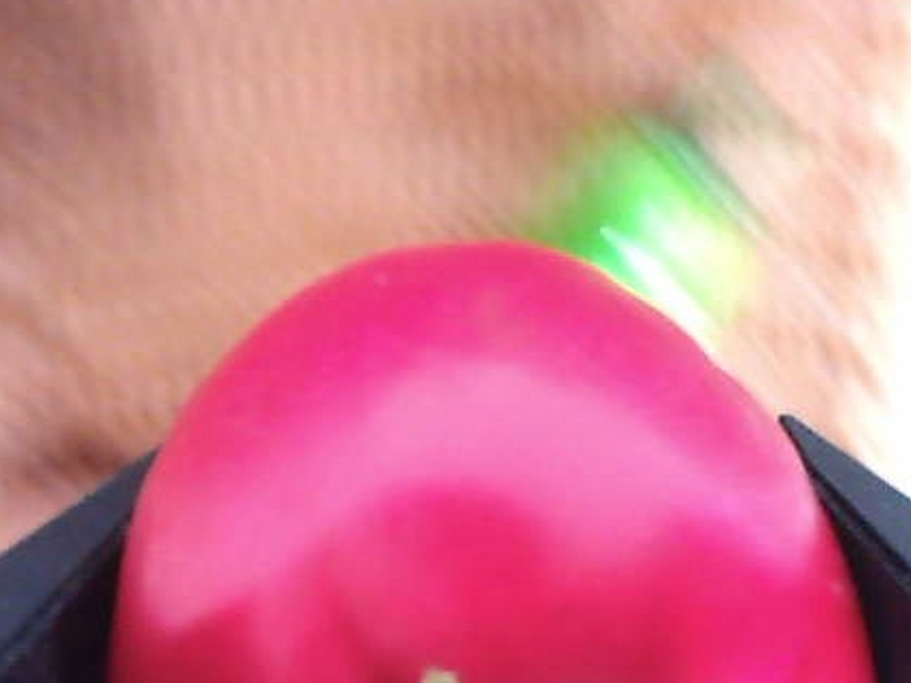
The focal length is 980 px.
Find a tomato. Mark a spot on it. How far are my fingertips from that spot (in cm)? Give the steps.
Where the fingertips would meet: at (502, 451), depth ≈ 12.3 cm
Tomato: at (466, 464), depth ≈ 7.9 cm
Forward = object depth - fingertip depth = 7.9 - 12.3 = -4.4 cm
Right of the fingertips ≈ -0.3 cm
Down from the fingertips ≈ -1.0 cm
Distance = √(forward² + right² + down²) = √((-4.4)² + (-0.3)² + (-1.0)²) = 4.5 cm
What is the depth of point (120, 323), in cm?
20.0
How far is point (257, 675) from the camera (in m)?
0.076
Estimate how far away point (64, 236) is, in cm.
19.1
